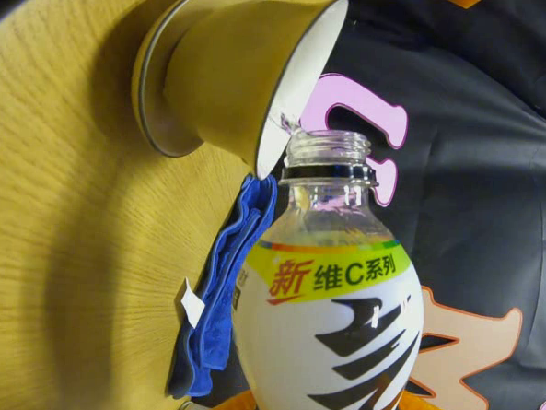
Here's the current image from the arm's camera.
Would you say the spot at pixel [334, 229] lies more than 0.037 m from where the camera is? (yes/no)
yes

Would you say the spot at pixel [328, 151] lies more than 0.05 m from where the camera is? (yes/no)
yes

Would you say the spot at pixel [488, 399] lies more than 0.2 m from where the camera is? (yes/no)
yes

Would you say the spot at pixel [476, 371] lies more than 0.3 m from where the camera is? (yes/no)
yes

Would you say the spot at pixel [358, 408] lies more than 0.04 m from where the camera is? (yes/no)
yes

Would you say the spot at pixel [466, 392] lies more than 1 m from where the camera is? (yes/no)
no

